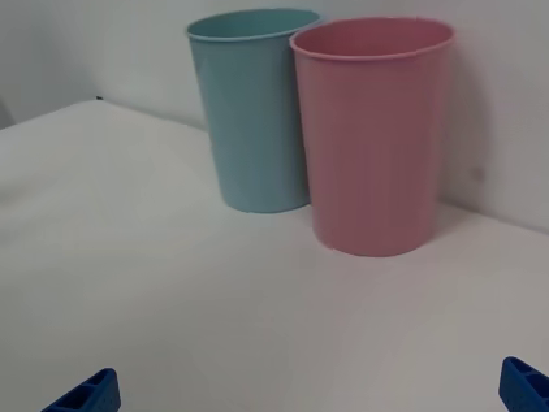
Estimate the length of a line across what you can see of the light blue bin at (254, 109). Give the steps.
True size ≈ 26.3 cm
Edges: (253, 11), (253, 212)
Size in pixels = 212 - 11 = 201 px
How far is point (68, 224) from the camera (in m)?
0.68
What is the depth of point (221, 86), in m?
0.57
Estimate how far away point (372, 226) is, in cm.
54.7
